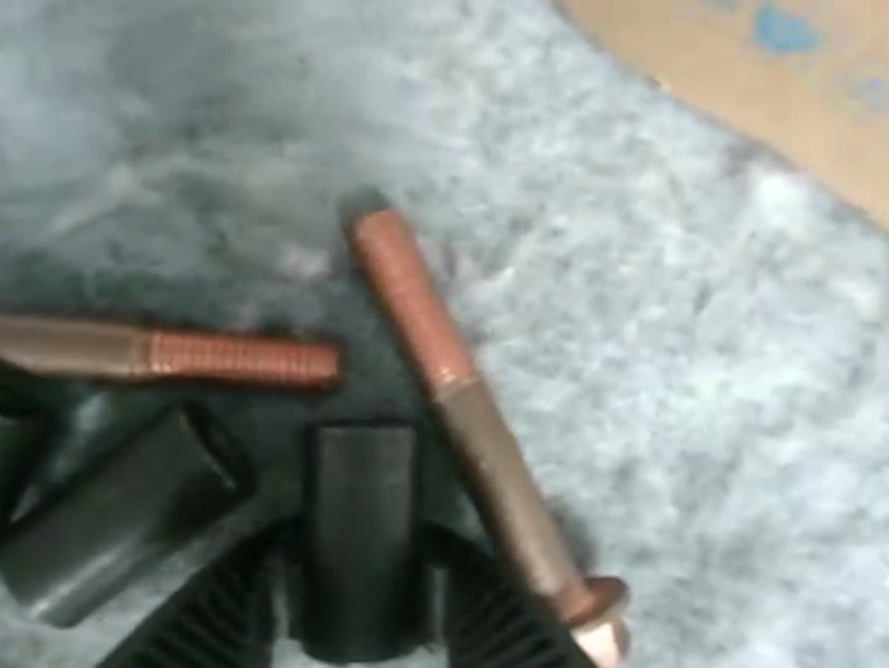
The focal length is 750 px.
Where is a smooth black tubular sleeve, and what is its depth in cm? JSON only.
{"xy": [180, 474], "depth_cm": 10.2}
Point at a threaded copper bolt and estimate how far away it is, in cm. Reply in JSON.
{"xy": [527, 536], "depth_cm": 11.0}
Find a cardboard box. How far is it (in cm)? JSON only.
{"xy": [809, 76], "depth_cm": 9.3}
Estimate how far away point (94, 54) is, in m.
0.107
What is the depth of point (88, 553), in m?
0.103
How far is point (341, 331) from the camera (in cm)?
11.3
